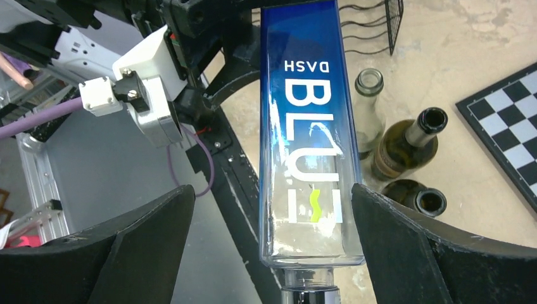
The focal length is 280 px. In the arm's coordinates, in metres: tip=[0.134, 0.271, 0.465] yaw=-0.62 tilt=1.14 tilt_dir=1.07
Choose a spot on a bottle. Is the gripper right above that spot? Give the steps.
Bottle: at (407, 148)
Spot straight below the gripper: (272, 205)
Error right in the picture ≈ 0.131 m
Error up in the picture ≈ 0.104 m
Picture right, in the arm's axes = (cos(yaw), sin(yaw)) = (cos(-0.62), sin(-0.62)) = (0.814, -0.581)
Picture up, in the arm's axes = (-sin(yaw), cos(yaw)) = (0.581, 0.814)
Move = error right × picture right + error up × picture up = 0.131 × (0.814, -0.581) + 0.104 × (0.581, 0.814) = (0.167, 0.009) m
Target = tip + move = (0.134, 0.271) + (0.167, 0.009) = (0.301, 0.280) m
Distance to move = √(0.167² + 0.009²) = 0.167 m
Lined up (within 0.02 m)? 0.167 ≥ 0.02, so no
